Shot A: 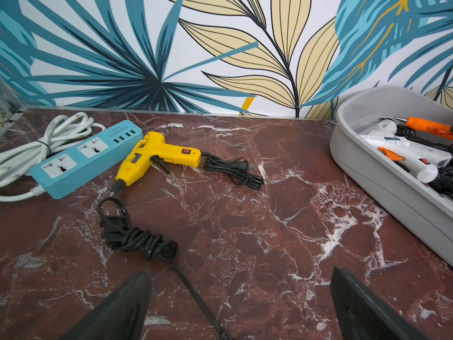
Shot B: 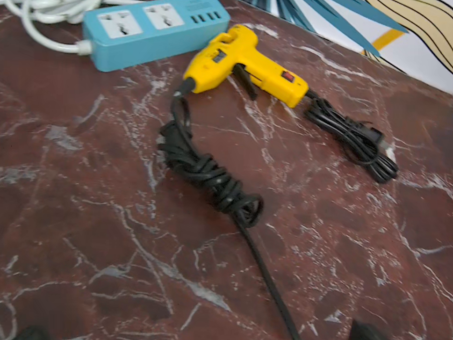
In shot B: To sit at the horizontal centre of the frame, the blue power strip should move right.
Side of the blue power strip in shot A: left.
